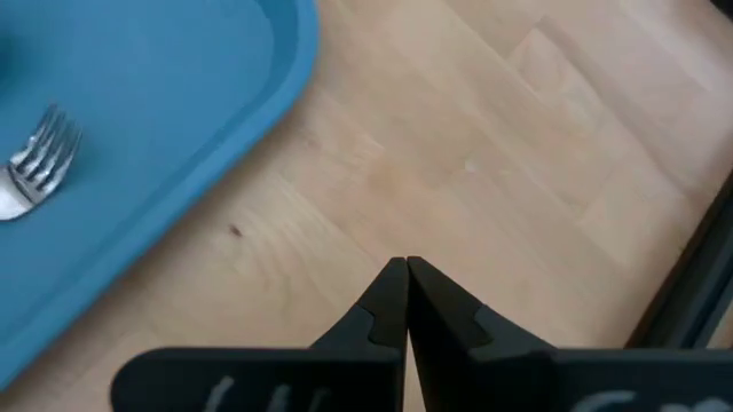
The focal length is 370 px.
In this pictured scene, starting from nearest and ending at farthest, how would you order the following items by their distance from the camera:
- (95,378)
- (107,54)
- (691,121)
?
(95,378) → (107,54) → (691,121)

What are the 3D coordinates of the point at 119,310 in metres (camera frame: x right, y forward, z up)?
(-0.099, 0.145, -0.041)

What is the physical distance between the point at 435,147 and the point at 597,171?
0.274 feet

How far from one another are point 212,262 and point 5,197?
0.269 feet

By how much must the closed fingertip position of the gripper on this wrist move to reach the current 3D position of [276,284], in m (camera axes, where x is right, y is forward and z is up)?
(-0.048, 0.043, -0.014)

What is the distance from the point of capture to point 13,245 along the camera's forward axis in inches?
5.53

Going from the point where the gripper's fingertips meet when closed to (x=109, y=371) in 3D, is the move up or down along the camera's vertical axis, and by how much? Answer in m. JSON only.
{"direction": "down", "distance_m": 0.044}

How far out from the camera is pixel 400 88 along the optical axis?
17.9cm

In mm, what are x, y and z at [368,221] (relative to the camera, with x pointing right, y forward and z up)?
(0, 162, -6)

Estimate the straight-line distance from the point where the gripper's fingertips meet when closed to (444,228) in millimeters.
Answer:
62

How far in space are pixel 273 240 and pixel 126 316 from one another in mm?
64

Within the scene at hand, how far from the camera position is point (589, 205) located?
0.584 feet

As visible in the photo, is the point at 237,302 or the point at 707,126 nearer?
the point at 237,302

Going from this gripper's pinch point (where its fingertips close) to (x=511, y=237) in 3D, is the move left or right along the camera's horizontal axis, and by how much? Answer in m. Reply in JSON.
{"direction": "right", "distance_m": 0.055}

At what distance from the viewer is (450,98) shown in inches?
7.15

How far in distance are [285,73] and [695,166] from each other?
213 mm

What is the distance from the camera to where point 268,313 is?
0.15 m

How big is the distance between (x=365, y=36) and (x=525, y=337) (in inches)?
6.49

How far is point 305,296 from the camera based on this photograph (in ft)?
0.50

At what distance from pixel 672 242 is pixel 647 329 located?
0.04 meters

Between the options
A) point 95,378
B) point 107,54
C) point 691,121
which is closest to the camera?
point 95,378

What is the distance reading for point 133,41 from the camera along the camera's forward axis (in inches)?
6.56

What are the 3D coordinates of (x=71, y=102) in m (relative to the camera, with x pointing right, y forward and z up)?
(-0.127, 0.157, 0.045)

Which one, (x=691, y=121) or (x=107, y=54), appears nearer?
(x=107, y=54)

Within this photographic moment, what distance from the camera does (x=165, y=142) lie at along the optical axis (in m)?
0.16

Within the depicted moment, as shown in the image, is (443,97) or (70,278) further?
(443,97)

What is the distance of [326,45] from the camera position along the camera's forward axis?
7.07 inches
